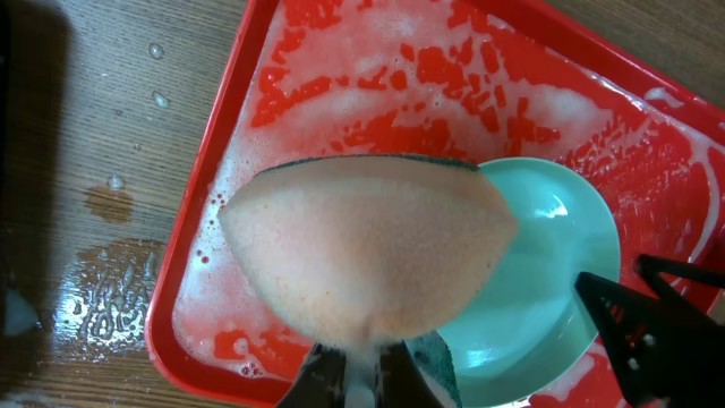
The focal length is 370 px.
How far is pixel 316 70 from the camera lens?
0.212m

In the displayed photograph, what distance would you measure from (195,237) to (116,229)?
46 millimetres

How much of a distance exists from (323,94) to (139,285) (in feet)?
0.531

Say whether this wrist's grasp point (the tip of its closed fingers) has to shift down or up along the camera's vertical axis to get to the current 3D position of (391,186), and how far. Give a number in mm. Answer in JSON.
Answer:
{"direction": "up", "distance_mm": 38}

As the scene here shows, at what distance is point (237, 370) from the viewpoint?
0.804 feet

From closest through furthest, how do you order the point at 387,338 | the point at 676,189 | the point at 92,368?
the point at 387,338 → the point at 92,368 → the point at 676,189

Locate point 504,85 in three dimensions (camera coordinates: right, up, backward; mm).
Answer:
(92, 77, -237)

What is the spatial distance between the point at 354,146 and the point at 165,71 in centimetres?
11.3

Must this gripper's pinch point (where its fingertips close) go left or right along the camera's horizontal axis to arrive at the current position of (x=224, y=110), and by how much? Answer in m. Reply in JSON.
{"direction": "left", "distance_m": 0.074}

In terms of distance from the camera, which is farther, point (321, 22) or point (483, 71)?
point (483, 71)

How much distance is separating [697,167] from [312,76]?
29.7 centimetres

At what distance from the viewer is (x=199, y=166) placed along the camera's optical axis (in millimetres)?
200

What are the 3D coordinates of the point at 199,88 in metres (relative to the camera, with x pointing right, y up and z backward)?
(-0.093, 0.066, -0.207)

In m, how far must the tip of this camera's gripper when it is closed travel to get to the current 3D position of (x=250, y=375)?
0.189

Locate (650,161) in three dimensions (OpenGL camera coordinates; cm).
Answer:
(21.4, 3.2, -27.0)

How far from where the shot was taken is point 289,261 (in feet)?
0.273

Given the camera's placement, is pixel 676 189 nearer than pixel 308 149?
No

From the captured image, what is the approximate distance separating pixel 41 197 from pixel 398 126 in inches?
8.22

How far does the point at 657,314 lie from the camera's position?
0.196m

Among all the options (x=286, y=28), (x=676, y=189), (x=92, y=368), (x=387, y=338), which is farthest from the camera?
(x=676, y=189)

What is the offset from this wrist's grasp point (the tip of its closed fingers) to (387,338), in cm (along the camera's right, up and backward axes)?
(0.6, 0.5, 1.7)

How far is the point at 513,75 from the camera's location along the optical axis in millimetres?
237

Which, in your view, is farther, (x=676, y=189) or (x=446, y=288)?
(x=676, y=189)

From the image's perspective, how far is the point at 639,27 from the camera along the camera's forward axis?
0.250 meters

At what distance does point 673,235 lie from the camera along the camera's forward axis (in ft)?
0.951

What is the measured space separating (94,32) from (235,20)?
72 millimetres

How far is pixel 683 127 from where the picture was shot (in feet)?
0.881
